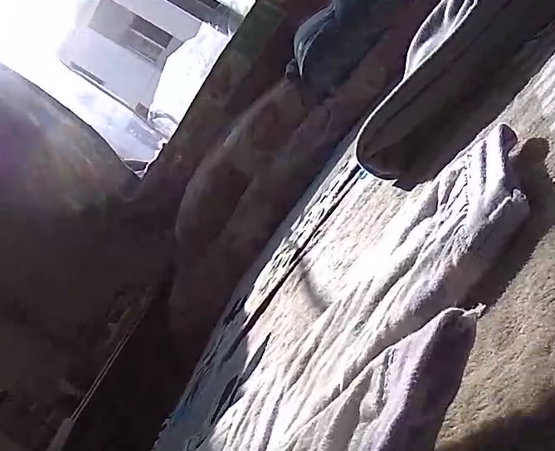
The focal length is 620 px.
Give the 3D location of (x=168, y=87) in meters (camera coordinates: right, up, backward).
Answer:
(-0.356, 0.451, -1.960)

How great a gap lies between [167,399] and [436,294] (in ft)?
5.541

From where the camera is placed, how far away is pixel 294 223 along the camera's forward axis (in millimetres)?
1200

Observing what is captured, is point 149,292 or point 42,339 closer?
point 149,292

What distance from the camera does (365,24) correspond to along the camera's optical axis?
1233 mm

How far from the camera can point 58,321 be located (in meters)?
2.328

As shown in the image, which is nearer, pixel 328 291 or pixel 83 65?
pixel 328 291

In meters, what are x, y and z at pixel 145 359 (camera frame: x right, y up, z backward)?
(-0.415, -0.400, -1.862)

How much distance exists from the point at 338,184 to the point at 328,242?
0.943 ft

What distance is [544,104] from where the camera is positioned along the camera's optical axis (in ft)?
0.976

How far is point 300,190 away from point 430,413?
1248 mm

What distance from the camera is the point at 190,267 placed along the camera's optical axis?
1.710 meters

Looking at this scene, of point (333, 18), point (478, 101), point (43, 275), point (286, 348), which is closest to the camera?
point (478, 101)

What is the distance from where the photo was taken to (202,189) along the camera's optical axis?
160.7cm

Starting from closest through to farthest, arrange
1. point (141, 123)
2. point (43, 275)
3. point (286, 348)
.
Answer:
1. point (286, 348)
2. point (141, 123)
3. point (43, 275)

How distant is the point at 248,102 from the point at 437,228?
1559 mm

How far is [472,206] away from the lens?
25.3 cm

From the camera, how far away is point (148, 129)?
197.2 cm

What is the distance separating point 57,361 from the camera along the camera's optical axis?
222.1cm

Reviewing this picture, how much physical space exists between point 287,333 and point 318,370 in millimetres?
220

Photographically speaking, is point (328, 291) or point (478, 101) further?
point (328, 291)

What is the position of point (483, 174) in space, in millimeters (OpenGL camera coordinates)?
(92, 25, -270)

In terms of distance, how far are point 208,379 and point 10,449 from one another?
4.431 feet
